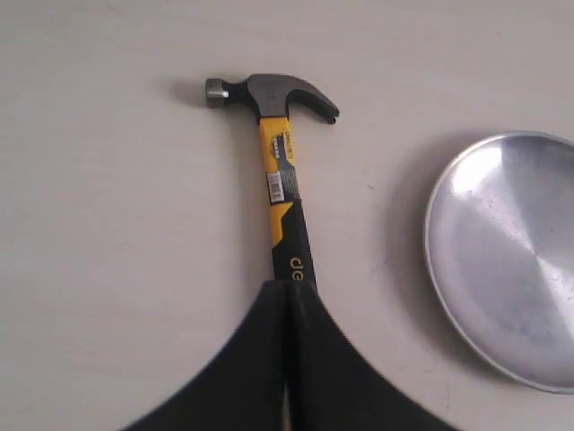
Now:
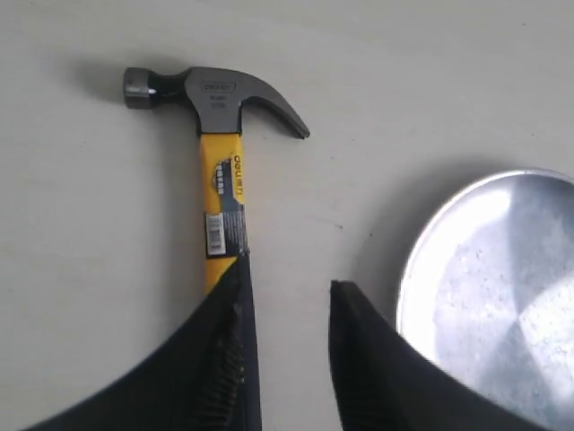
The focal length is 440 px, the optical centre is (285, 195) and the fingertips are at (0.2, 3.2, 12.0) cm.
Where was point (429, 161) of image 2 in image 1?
[433, 135]
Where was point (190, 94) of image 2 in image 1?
[251, 91]
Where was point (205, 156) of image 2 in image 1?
[264, 132]
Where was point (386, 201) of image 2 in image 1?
[404, 166]
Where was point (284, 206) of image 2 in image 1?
[326, 176]
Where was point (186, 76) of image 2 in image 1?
[248, 80]
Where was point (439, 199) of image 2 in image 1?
[446, 162]
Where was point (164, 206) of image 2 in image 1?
[235, 180]
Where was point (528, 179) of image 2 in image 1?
[513, 139]
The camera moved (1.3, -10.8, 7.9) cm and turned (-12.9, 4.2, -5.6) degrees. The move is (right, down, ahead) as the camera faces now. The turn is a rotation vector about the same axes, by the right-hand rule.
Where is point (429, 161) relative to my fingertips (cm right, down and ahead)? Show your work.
Same point in image 1: (433, 135)
Lens distortion: small
Without the rotation = (433, 135) rotated by (12.9, -4.2, 5.6) degrees = (415, 46)
Shift in y = 46 − 161 = -115 px
Pixels from centre = 46 − 195 = -149 px
Depth = (focal length × move down − pixels from centre × move ahead) / shift = (440 × (-10.8) − (-149) × 7.9) / (-115) = (-4752 − (-1177.1)) / (-115) = -3574.9 / (-115) = 31.1 cm
Right of the camera = (x − centre x) × depth / focal length = (429 − 285) × 31.1 / 440 = 10.2 cm
Down from the camera = (y − centre y) × depth / focal length = (161 − 195) × 31.1 / 440 = -2.4 cm
From the fingertips = (right, down, depth) − fingertips = (10.2, -2.4, 31.1) − (0.2, 3.2, 12.0) = (10.0, -5.6, 19.1) cm
Between the fingers? no
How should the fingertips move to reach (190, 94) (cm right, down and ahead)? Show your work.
Same point in image 1: (251, 91)
Lens distortion: small
Without the rotation = (251, 91) rotated by (12.9, -4.2, 5.6) degrees = (230, -28)
Shift in y = -28 − 94 = -122 px
Pixels from centre = -28 − 195 = -223 px
Depth = (focal length × move down − pixels from centre × move ahead) / shift = (440 × (-10.8) − (-223) × 7.9) / (-122) = (-4752 − (-1761.7)) / (-122) = -2990.3 / (-122) = 24.5 cm
Right of the camera = (x − centre x) × depth / focal length = (190 − 285) × 24.5 / 440 = -5.3 cm
Down from the camera = (y − centre y) × depth / focal length = (94 − 195) × 24.5 / 440 = -5.6 cm
From the fingertips = (right, down, depth) − fingertips = (-5.3, -5.6, 24.5) − (0.2, 3.2, 12.0) = (-5.5, -8.8, 12.5) cm
Between the fingers? no
